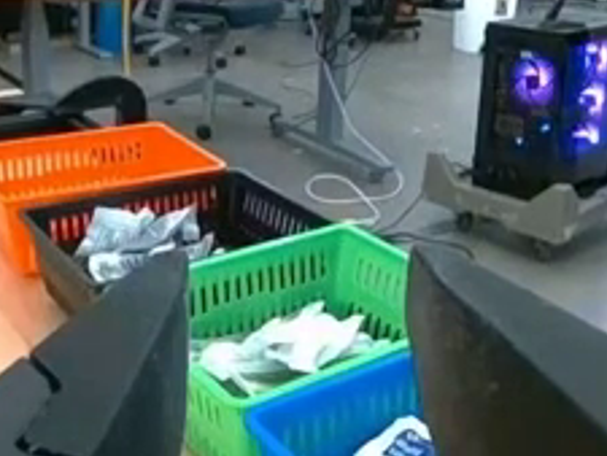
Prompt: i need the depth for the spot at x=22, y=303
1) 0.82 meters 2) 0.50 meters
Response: 2

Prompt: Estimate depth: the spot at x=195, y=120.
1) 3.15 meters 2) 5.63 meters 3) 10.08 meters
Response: 1

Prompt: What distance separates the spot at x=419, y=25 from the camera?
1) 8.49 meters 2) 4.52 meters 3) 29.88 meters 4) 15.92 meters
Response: 2

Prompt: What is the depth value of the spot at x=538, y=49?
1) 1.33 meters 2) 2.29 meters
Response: 2

